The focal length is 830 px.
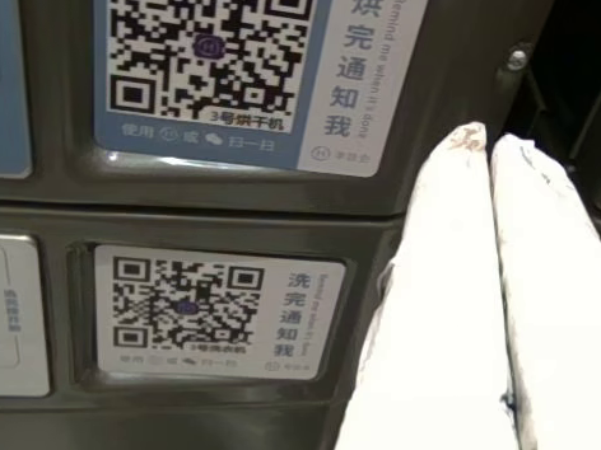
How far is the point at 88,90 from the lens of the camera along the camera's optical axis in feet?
0.926

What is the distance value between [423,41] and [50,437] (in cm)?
27.5

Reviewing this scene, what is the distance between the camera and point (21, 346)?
0.371 m

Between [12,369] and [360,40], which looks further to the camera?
[12,369]

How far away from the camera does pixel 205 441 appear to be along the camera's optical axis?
1.470 ft

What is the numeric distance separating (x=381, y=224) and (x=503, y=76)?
2.98 inches

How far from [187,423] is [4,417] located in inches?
3.29

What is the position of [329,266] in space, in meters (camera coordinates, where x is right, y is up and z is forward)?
(0.013, -0.017, 0.350)

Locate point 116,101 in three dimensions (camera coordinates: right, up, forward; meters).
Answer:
(-0.058, 0.040, 0.285)

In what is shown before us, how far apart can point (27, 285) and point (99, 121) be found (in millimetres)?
88

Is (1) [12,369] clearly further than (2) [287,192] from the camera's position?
Yes

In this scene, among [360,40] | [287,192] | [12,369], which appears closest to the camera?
[360,40]

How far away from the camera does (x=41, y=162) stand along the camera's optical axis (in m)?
0.299

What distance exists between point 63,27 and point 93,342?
0.527 ft

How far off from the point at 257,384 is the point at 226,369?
20 mm

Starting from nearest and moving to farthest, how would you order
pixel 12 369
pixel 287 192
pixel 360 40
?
pixel 360 40 < pixel 287 192 < pixel 12 369

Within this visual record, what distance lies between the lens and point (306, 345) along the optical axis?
390 millimetres

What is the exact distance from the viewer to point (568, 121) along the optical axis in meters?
0.363

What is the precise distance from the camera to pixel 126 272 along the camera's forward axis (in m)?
0.347

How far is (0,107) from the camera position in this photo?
280 mm

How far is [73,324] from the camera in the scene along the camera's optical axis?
0.367 metres

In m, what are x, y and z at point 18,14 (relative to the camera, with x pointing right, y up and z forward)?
(-0.080, 0.061, 0.257)

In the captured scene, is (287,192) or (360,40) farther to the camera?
(287,192)
